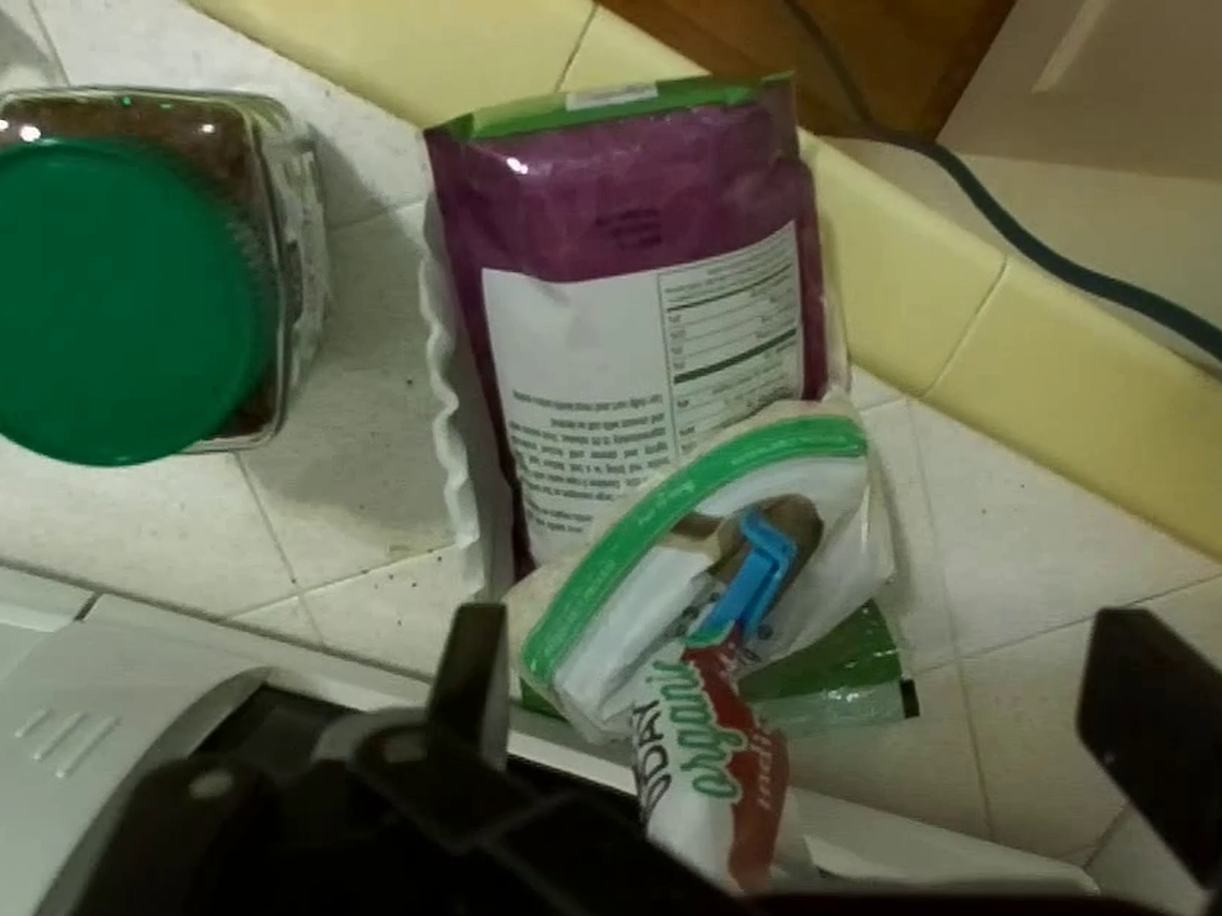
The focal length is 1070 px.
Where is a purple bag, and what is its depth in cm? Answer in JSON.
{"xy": [628, 192], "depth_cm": 27.1}
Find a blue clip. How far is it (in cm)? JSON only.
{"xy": [745, 605], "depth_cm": 27.5}
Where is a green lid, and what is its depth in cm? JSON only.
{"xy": [94, 302], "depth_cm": 21.5}
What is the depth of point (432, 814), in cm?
10.3
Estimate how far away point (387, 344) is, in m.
0.34
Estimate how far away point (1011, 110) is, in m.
1.04
